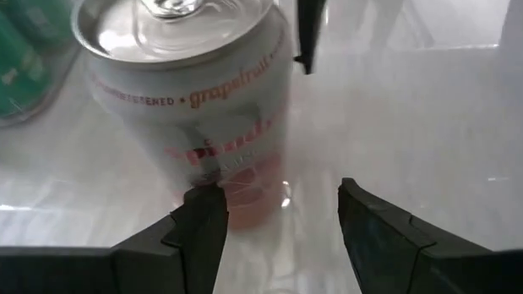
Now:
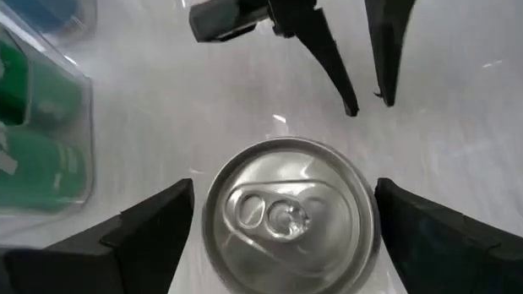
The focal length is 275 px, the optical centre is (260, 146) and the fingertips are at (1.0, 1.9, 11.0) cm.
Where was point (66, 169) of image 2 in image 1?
[26, 71]
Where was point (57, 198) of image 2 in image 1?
[6, 95]
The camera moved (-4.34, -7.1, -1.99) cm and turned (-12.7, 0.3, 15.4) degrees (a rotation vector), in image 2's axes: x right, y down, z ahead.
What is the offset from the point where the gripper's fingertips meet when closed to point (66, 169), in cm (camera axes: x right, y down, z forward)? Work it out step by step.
In image 1: (26, 71)
Lens distortion: small
Without the rotation = (26, 71) rotated by (12.7, -0.3, -15.4) degrees = (-12, 73)
Parallax in y = 73 - 169 = -96 px
Pixels from centre = 73 - 146 = -73 px
Depth = (focal length * move down - pixels from centre * move ahead) / parallax = (275 * (-7.1) - (-73) * (-1.99)) / (-96) = (-1952.5 - 145.27) / (-96) = -2097.77 / (-96) = 21.9 cm
Right of the camera: about -15.7 cm
Down from the camera: about 1.9 cm
From the fingertips = (right, down, depth) - fingertips = (-15.7, 1.9, 21.9) - (1.0, 1.9, 11.0) = (-16.7, 0.0, 10.9) cm
If I closed now, would that point be between the fingertips? no
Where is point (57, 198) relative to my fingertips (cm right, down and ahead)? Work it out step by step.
In image 1: (6, 95)
Lens distortion: small
Without the rotation = (6, 95) rotated by (12.7, -0.3, -15.4) degrees = (-20, 104)
Parallax in y = 104 - 198 = -94 px
Pixels from centre = 104 - 146 = -42 px
Depth = (focal length * move down - pixels from centre * move ahead) / parallax = (275 * (-7.1) - (-42) * (-1.99)) / (-94) = (-1952.5 - 83.58) / (-94) = -2036.08 / (-94) = 21.7 cm
Right of the camera: about -16.3 cm
Down from the camera: about 4.1 cm
From the fingertips = (right, down, depth) - fingertips = (-16.3, 4.1, 21.7) - (1.0, 1.9, 11.0) = (-17.3, 2.2, 10.7) cm
If I closed now, would that point be between the fingertips? no
